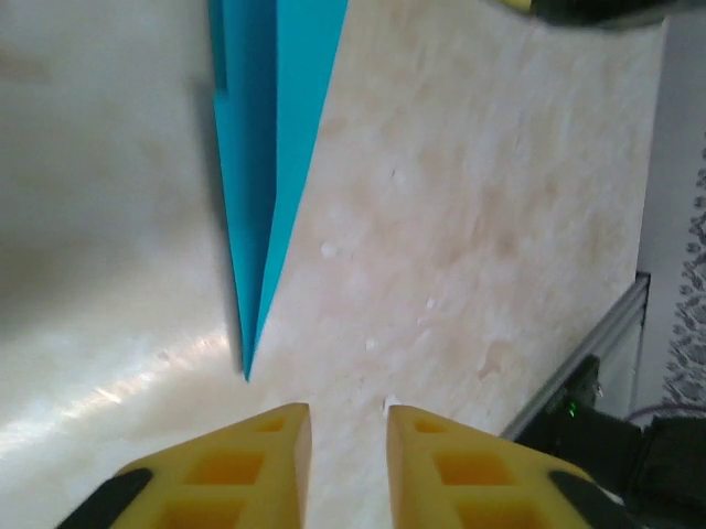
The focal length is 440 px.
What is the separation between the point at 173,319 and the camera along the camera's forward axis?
5.38 inches

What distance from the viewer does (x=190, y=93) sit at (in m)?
0.128

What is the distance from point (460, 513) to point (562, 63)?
322 millimetres

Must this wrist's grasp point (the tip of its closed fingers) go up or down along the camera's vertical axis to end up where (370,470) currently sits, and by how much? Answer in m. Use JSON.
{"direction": "down", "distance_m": 0.070}

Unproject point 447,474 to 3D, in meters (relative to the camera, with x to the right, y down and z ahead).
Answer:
(0.016, 0.033, 0.068)

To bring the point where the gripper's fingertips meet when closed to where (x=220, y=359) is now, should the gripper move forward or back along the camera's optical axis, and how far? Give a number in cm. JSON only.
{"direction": "forward", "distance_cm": 5.7}

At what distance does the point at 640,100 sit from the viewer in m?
0.428

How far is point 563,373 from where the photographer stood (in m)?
0.409

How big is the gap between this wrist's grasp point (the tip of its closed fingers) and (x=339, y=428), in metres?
0.113

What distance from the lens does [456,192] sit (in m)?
0.232

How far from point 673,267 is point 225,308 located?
24.82 inches

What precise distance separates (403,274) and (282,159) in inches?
3.74

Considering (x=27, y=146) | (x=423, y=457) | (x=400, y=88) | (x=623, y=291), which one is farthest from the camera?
(x=623, y=291)

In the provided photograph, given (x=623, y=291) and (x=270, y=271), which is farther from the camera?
(x=623, y=291)

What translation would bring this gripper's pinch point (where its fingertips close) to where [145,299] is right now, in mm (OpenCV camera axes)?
(-61, -25, 35)

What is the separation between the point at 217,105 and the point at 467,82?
14.5cm

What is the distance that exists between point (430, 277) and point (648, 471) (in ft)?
0.834

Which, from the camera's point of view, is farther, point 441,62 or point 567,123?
point 567,123

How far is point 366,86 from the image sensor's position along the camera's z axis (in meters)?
0.175

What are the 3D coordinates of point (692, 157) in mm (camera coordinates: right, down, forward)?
(415, -133, 514)

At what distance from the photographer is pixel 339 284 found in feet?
0.605

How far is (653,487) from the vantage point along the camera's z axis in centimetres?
31.5

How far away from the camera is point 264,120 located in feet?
0.444

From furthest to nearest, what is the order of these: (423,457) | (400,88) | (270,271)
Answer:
(400,88), (270,271), (423,457)

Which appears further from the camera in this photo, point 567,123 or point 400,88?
point 567,123

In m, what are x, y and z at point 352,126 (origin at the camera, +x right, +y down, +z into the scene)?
(0.003, -0.057, 0.174)

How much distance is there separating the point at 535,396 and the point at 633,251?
0.264 metres
